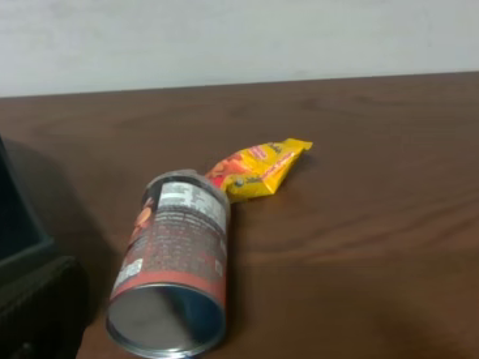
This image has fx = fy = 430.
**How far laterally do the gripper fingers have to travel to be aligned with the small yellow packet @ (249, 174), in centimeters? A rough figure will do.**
Left: 3 centimeters.

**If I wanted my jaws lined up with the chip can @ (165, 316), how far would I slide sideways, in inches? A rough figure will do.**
Left: 3 inches.

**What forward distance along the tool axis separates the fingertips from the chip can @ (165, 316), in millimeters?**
About 98 millimeters.

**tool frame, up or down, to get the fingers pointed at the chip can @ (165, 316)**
Down.

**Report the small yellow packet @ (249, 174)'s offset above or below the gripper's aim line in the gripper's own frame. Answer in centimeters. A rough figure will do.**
Down: 12 centimeters.

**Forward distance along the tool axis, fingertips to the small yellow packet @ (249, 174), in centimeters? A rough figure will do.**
About 25 centimeters.

